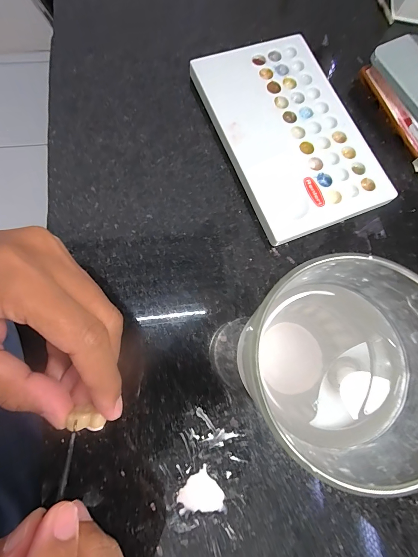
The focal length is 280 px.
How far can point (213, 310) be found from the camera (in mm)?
178

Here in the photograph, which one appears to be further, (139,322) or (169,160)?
(169,160)

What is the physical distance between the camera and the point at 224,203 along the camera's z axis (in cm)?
19.7

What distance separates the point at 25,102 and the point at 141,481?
164.9 centimetres

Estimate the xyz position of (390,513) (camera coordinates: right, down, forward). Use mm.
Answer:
(99, 129, 155)

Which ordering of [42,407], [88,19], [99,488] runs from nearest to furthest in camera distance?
[42,407] < [99,488] < [88,19]

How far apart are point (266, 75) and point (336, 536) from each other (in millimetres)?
299

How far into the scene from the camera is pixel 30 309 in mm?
111

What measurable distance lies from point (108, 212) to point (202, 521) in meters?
0.191

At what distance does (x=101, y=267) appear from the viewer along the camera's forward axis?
0.181 metres

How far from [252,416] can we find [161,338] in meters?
0.069

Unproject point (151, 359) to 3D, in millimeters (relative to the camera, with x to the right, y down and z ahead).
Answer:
(-34, 48, 170)

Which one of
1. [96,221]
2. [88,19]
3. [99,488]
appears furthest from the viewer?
[88,19]

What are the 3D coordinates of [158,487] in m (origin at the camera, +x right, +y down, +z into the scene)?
(-0.027, 0.113, 0.153)

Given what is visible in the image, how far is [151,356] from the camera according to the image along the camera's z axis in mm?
170

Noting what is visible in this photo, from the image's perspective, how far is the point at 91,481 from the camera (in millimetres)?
151

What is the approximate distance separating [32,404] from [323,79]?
279mm

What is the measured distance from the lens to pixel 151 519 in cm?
14.9

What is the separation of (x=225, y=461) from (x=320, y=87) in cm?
26.3

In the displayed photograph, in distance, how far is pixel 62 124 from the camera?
0.667ft

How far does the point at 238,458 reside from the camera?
0.518 ft

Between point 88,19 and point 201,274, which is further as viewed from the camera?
point 88,19

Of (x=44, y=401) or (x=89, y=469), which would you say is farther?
(x=89, y=469)
